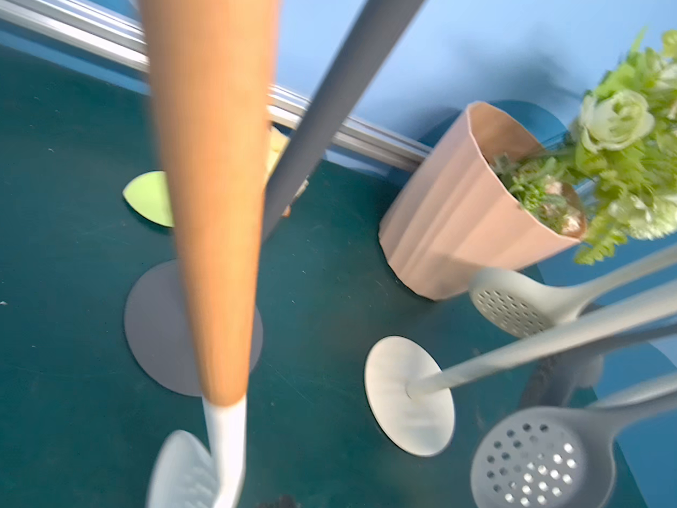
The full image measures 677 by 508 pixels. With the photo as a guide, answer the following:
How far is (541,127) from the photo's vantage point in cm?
64.4

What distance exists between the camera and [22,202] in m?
0.291

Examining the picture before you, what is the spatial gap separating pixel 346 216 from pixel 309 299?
16.4 centimetres

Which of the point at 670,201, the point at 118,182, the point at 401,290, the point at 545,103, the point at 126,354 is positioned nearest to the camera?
the point at 126,354

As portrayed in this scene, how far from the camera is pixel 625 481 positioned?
63.1cm

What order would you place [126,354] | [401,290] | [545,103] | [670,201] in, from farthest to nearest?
[545,103] → [401,290] → [670,201] → [126,354]

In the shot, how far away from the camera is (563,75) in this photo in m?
0.582

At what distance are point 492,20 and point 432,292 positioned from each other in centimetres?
31.3

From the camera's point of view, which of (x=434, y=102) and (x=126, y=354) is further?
(x=434, y=102)

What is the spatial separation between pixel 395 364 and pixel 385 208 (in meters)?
0.255

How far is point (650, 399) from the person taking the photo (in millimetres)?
275

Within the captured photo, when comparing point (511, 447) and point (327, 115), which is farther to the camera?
point (511, 447)

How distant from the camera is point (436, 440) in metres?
0.435

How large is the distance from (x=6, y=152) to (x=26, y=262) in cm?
11.4

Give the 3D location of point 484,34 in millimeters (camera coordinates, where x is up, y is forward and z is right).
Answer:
(243, 513, 168)

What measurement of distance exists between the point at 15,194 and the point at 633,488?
93.5 centimetres

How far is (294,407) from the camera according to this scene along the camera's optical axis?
0.350 metres

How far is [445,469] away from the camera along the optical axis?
0.425m

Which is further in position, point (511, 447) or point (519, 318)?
point (519, 318)

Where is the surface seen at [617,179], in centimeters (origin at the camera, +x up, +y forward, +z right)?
(6.4, 42.5, 26.7)

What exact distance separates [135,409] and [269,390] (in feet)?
0.417

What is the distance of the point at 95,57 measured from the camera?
0.388 metres

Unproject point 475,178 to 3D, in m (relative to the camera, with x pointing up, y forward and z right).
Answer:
(0.072, 0.433, 0.141)
